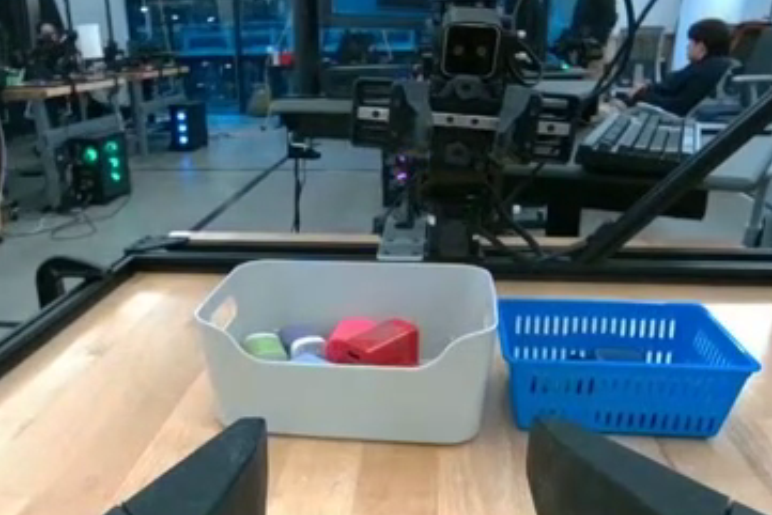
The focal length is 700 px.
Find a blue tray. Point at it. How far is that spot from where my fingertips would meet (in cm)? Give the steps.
Where the fingertips would meet: at (395, 440), depth ≈ 11.0 cm
Blue tray: at (636, 368), depth ≈ 41.9 cm
Forward = object depth − fingertip depth = 41.9 − 11.0 = 30.9 cm
Right of the fingertips ≈ 17.5 cm
Down from the fingertips ≈ 1.1 cm
Distance = √(forward² + right² + down²) = √(30.9² + 17.5² + 1.1²) = 35.5 cm
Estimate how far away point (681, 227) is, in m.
0.944
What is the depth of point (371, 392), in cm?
43.2
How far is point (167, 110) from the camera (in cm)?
517.4
